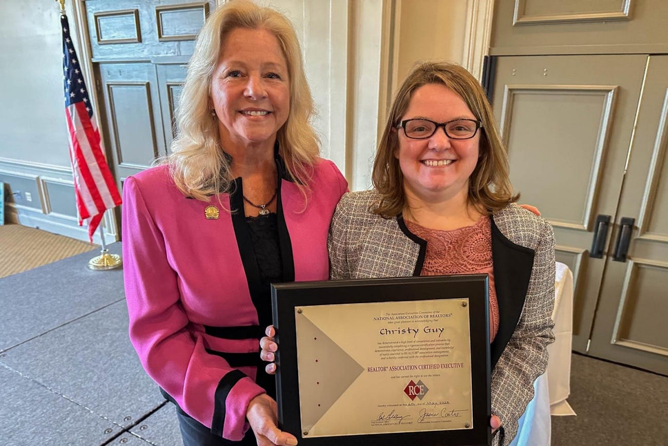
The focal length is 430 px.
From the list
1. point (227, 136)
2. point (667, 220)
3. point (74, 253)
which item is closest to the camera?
point (227, 136)

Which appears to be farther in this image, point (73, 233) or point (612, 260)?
point (73, 233)

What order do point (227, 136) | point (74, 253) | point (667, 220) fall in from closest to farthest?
point (227, 136) < point (667, 220) < point (74, 253)

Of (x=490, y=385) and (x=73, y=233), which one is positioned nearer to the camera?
(x=490, y=385)

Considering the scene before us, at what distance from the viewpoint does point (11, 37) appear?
452cm

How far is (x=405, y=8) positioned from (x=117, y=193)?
281 cm

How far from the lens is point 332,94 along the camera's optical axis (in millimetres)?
2691

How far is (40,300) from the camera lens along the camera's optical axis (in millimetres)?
3342

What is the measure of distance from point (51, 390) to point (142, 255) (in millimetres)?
1926

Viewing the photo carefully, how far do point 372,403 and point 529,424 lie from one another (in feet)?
3.66

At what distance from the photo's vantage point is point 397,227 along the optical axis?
3.50 ft

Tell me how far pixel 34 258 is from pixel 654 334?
5127 mm

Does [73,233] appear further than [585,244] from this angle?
Yes

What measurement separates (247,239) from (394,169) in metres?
0.42

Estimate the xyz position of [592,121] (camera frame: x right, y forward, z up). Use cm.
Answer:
(144, 241, 57)

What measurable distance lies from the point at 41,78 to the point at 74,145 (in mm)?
1547

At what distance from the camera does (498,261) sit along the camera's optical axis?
1.01 meters

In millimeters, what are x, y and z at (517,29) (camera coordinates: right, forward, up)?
(1037, 2445, 1098)

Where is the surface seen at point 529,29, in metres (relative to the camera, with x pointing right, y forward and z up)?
(1.09, 2.42, 1.08)

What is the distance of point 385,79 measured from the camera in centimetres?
255

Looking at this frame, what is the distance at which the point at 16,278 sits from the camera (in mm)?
3711

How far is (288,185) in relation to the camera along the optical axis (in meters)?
1.19

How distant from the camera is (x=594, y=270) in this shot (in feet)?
8.58
